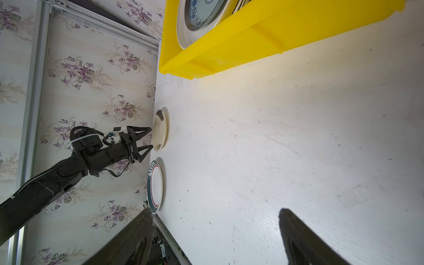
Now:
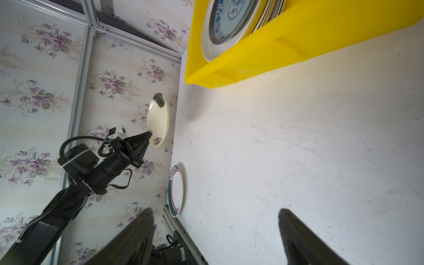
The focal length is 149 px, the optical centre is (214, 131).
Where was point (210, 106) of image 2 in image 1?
[188, 98]
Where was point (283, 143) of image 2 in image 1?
[260, 138]
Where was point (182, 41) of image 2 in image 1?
[159, 26]
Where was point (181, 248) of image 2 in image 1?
[161, 244]
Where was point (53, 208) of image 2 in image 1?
moved
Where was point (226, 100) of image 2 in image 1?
[205, 92]
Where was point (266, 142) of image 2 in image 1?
[244, 136]
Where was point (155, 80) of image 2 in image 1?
[129, 68]
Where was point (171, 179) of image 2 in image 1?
[150, 174]
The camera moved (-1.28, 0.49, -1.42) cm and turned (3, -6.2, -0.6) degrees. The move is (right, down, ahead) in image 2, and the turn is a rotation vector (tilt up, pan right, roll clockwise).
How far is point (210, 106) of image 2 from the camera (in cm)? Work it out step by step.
Same point in image 1: (188, 98)
Lens distortion: small
Without the rotation = (188, 98) rotated by (-3, 6.2, 0.6) degrees = (205, 106)
Parallax in x = 205 - 210 = -5 px, too small to triangulate
Depth by eye: about 44.8 cm
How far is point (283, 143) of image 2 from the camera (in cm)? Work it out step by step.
Same point in image 1: (260, 138)
Lens distortion: small
Without the rotation = (260, 138) rotated by (-3, 6.2, 0.6) degrees = (278, 147)
Parallax in x = 278 - 283 = -5 px, too small to triangulate
Depth by eye: about 23.0 cm
